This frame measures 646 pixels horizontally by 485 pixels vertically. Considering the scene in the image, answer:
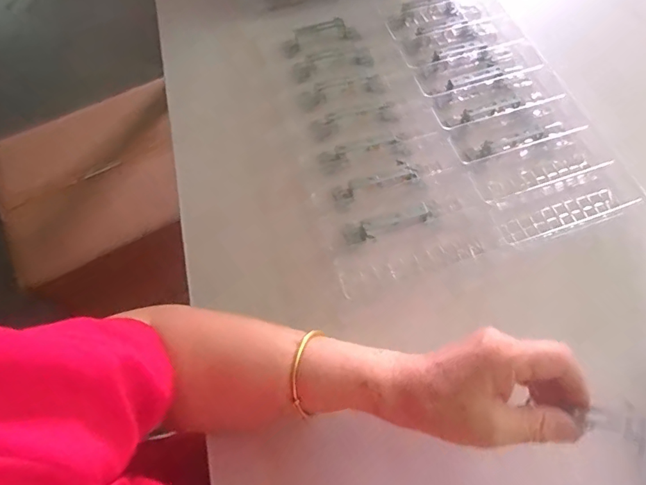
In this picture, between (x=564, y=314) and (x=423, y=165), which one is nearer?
(x=564, y=314)

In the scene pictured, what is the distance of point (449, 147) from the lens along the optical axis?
0.519 m

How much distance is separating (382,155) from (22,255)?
695mm

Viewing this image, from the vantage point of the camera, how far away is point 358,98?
1.864 feet

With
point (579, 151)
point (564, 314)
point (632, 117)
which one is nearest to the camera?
point (564, 314)

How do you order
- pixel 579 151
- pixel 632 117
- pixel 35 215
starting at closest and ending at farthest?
pixel 579 151 → pixel 632 117 → pixel 35 215

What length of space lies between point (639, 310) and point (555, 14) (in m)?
0.556

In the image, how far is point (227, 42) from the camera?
2.183ft

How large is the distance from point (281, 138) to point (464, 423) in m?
0.392

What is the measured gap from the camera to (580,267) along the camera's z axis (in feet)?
1.462

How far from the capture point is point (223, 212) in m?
0.533

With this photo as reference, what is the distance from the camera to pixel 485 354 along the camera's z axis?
30.8 cm

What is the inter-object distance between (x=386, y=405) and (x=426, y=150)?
0.306 m

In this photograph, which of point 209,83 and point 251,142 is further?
point 209,83

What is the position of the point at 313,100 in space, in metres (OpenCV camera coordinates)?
(-0.011, -0.180, 0.584)

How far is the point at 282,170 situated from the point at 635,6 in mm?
648

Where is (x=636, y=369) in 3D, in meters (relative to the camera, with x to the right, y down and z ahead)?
(0.285, 0.115, 0.396)

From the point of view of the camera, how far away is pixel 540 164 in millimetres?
508

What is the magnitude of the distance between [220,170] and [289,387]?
0.987ft

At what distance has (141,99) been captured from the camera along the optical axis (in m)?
1.010

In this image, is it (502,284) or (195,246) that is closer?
(502,284)

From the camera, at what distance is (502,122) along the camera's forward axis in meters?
0.531

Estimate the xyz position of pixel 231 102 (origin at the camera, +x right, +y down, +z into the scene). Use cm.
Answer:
(-11.7, -18.3, 61.7)
